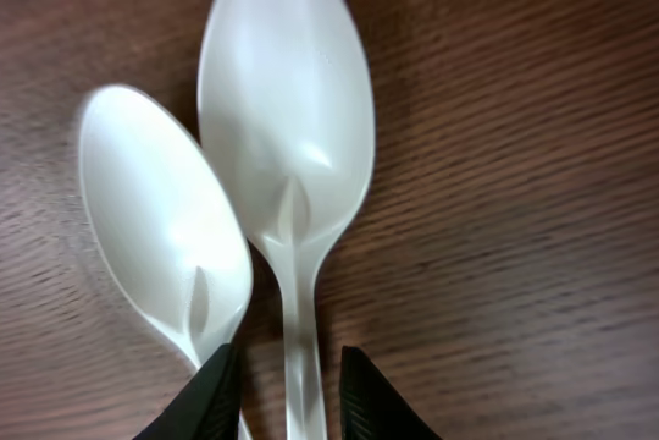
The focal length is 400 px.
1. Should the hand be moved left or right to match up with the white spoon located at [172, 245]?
left
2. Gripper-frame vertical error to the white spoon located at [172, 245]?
2.6 centimetres up
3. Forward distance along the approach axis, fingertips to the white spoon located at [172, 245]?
~1.1 centimetres
